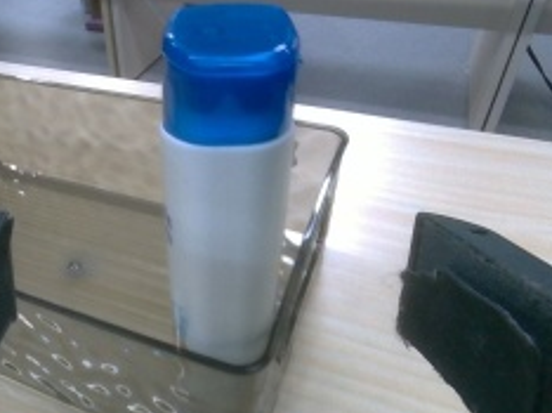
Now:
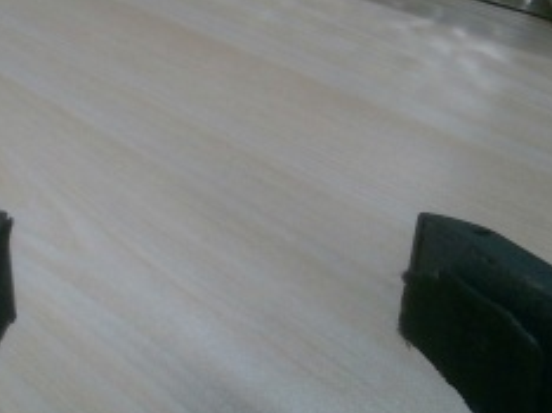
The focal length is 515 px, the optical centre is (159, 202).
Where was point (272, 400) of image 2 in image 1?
out of view
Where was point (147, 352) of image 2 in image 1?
out of view
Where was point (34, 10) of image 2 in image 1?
out of view
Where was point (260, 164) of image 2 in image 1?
out of view
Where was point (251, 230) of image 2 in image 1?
out of view
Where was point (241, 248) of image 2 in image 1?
out of view
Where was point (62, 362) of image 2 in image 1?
out of view
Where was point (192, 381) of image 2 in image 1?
out of view
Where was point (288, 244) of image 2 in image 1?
out of view
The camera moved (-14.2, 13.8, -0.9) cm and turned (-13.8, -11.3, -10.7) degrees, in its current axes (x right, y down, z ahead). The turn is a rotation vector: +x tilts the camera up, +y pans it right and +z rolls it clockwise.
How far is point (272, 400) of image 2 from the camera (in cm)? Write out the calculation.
Same point in image 1: out of view, so can't triangulate
Depth ~ 14.5 cm
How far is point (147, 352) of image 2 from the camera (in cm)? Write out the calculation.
Same point in image 1: out of view, so can't triangulate
Depth ~ 15.7 cm
